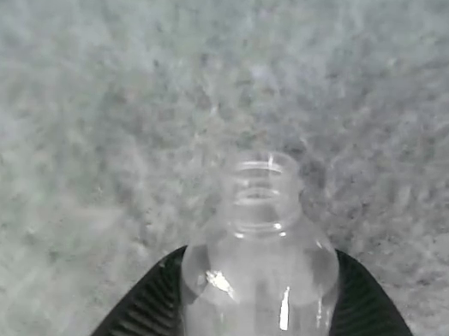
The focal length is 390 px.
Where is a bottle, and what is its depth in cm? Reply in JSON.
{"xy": [260, 258], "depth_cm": 11.4}
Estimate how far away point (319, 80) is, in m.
0.101
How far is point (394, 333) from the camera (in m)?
0.090
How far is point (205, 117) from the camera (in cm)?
10.8
